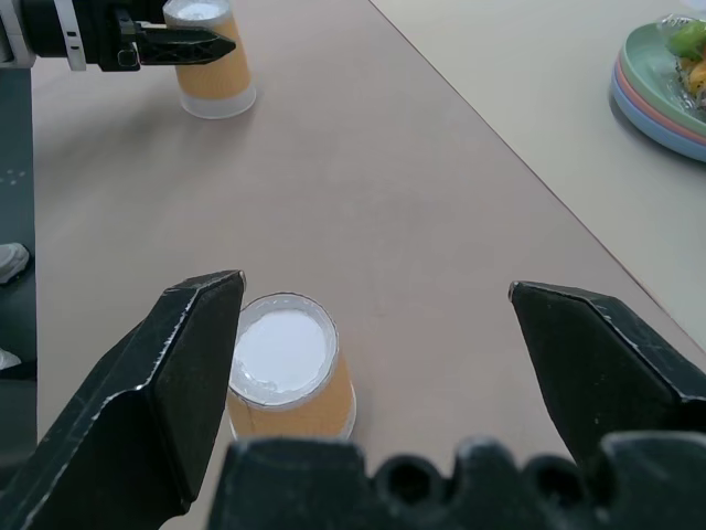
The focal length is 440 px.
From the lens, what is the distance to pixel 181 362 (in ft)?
0.213

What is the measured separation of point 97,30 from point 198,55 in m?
0.070

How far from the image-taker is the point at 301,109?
1.353ft

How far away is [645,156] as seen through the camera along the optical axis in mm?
392

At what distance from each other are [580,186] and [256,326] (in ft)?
1.024

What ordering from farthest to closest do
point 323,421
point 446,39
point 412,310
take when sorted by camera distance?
point 446,39
point 412,310
point 323,421

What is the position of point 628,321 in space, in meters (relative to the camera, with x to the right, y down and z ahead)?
(0.046, 0.009, 0.070)

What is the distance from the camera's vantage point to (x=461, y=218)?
0.341 metres

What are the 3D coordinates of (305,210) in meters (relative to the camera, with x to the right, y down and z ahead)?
(-0.033, -0.042, 0.338)

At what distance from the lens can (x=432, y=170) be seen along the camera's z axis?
1.221 feet

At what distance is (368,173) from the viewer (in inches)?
14.37

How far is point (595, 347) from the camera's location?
0.072 metres

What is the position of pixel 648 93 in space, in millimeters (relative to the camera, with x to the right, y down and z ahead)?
(263, -150, 375)

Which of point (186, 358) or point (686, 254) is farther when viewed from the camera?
point (686, 254)

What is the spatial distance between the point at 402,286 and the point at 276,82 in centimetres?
26.5

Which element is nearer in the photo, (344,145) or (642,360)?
(642,360)

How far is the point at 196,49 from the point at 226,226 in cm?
14.5

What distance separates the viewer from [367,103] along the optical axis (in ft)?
1.393

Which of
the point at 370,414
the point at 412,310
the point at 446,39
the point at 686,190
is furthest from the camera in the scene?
the point at 446,39

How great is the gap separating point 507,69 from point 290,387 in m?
0.444

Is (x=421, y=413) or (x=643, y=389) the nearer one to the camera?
(x=643, y=389)

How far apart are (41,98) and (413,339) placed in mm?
405

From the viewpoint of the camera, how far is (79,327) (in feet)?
0.897
